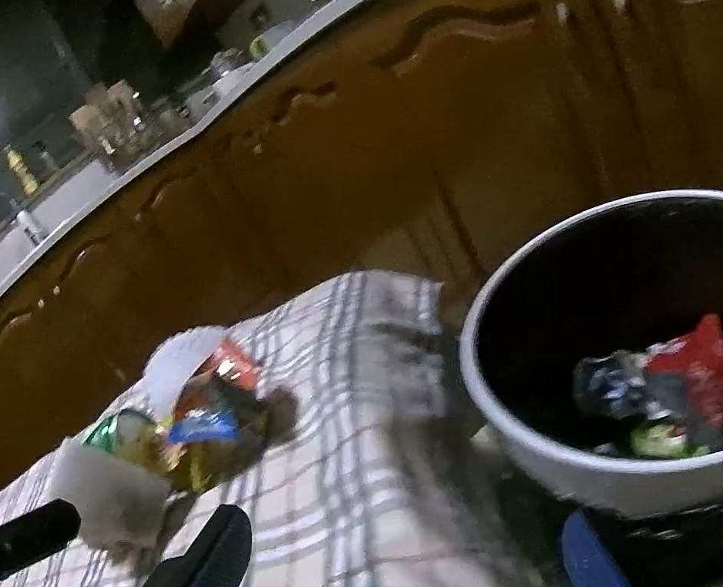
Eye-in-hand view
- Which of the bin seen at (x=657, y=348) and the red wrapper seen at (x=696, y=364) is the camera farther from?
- The bin is deeper.
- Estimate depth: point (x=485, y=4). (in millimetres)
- Estimated at 499 millimetres.
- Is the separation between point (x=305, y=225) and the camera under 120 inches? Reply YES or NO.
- YES.
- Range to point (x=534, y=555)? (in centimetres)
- Roughly 20.0 centimetres from the viewpoint.
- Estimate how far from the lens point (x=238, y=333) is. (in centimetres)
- Approximately 46.8 centimetres.
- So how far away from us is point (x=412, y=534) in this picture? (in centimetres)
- 17.6 centimetres, roughly.
